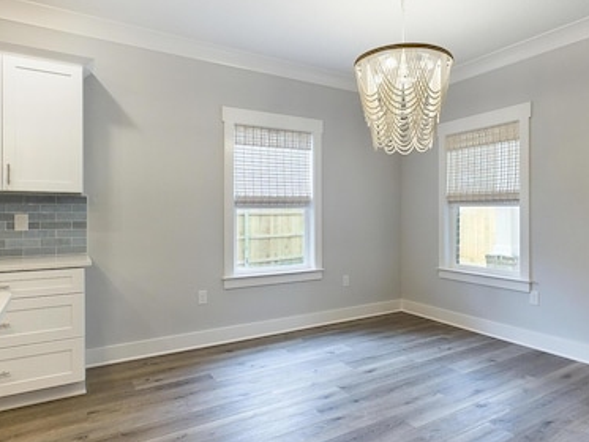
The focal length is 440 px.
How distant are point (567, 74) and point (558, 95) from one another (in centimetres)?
18

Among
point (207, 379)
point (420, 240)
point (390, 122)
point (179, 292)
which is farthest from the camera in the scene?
point (420, 240)

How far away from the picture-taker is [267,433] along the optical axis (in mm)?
2534

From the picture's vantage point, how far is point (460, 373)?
3.22 meters

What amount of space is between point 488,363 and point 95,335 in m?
3.08

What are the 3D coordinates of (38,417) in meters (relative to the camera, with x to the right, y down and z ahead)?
(-1.50, 1.16, 2.89)

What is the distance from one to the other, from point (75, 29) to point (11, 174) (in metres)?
1.25

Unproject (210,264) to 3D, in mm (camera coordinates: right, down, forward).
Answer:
(-723, 373, 4071)

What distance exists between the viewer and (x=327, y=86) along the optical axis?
4.58 metres

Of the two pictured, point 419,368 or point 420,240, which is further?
point 420,240

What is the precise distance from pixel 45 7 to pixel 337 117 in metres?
2.70

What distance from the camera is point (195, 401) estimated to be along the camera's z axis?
9.73 feet

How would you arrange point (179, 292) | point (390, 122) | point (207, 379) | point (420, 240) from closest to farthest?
point (390, 122), point (207, 379), point (179, 292), point (420, 240)

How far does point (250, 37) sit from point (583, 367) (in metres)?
3.77

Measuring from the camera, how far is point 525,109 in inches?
144

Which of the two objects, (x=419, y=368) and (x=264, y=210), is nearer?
(x=419, y=368)

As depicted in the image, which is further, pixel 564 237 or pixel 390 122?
pixel 564 237

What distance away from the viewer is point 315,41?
3.74 m

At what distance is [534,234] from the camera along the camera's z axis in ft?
12.1

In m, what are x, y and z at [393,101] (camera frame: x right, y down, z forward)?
(0.59, -0.70, 2.44)

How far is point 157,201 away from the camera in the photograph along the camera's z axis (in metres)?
3.84

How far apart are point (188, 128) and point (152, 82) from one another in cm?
47

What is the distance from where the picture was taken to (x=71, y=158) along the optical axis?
10.7ft
